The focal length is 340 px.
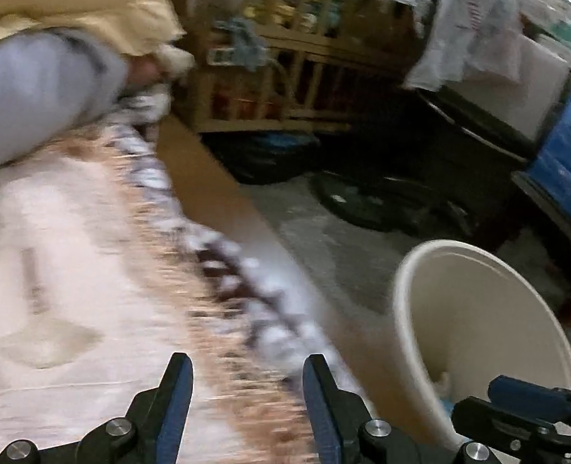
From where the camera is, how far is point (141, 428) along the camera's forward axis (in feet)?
0.230

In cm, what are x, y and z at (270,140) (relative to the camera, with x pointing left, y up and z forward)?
(4.5, 30.4, 110.8)

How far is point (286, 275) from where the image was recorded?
0.254m

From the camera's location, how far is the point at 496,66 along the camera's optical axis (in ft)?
2.732

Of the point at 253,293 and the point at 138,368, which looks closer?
the point at 138,368

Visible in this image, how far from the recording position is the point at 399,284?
0.271m

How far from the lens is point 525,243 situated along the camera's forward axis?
84.8cm

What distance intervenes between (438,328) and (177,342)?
368 mm

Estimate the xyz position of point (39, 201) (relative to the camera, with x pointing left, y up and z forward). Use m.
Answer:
(0.207, 0.034, 0.238)

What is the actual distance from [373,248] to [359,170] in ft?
1.207

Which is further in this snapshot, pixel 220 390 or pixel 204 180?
pixel 204 180

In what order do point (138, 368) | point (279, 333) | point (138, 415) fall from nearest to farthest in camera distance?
point (138, 415)
point (138, 368)
point (279, 333)

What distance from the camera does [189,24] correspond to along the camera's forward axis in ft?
2.782

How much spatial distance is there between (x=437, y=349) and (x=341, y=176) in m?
0.937

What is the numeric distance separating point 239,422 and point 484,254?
34.1cm

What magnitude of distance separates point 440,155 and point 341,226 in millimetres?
563

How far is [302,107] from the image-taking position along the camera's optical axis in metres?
1.098

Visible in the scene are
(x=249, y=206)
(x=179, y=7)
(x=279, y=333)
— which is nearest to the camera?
(x=279, y=333)

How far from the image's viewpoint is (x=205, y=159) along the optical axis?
1.180 ft

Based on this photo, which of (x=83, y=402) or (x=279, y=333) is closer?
(x=83, y=402)

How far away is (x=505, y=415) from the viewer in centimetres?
11.3

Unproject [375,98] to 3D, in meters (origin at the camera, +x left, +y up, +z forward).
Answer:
(-0.351, 0.520, 1.220)

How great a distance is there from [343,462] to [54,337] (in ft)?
0.587
